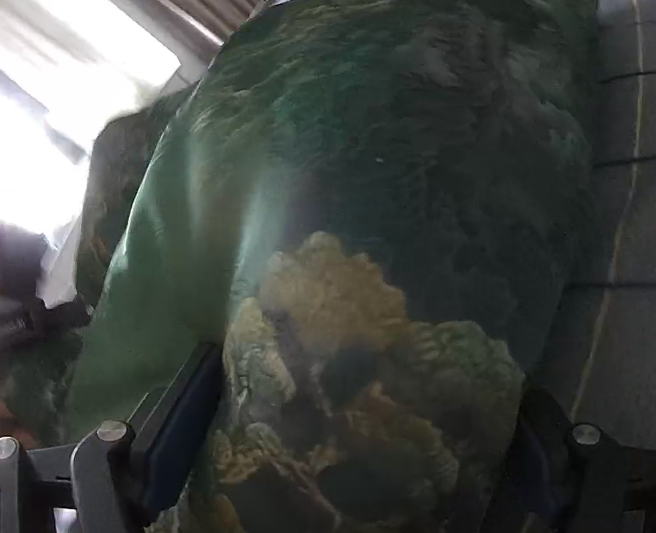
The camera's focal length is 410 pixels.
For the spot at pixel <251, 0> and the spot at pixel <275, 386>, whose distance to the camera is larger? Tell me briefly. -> I'd go with the spot at pixel <251, 0>.
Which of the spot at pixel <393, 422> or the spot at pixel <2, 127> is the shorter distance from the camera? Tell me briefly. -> The spot at pixel <393, 422> is nearer the lens.
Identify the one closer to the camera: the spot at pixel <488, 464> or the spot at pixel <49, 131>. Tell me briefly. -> The spot at pixel <488, 464>.
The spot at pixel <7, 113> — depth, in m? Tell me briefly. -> It's 2.04 m away.
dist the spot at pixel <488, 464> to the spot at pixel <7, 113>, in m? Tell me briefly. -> About 3.17 m, straight-line.
